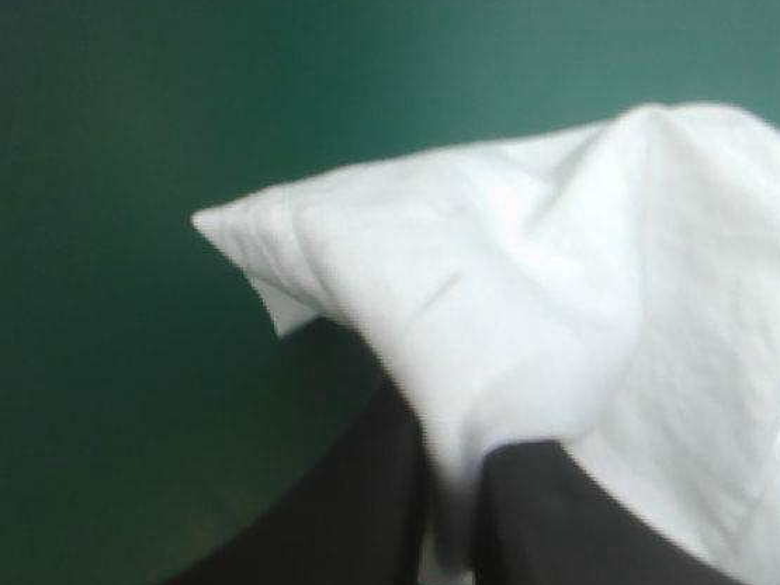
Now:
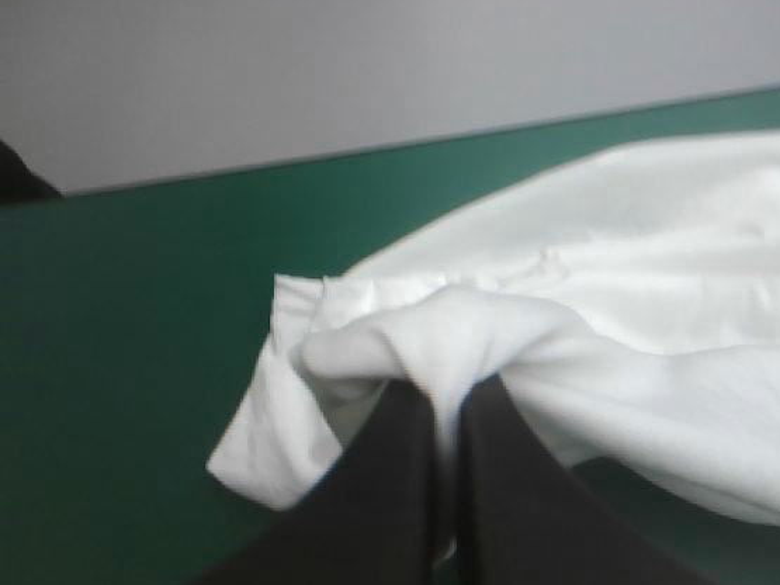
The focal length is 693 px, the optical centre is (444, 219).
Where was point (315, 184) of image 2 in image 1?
out of view
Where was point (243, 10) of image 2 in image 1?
out of view
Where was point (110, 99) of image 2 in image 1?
out of view
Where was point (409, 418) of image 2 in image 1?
on the gripper
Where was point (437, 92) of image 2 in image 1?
out of view
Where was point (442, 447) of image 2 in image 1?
on the gripper
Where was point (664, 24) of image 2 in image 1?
out of view
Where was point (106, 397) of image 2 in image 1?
out of view
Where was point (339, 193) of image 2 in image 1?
out of view
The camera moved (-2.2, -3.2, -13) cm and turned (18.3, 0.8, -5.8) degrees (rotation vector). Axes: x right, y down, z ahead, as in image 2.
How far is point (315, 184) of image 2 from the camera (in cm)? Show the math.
Match in image 1: out of view, so can't triangulate
Depth by eye ≈ 39.7 cm
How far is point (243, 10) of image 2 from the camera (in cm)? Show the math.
Match in image 1: out of view, so can't triangulate
Depth by eye ≈ 121.1 cm
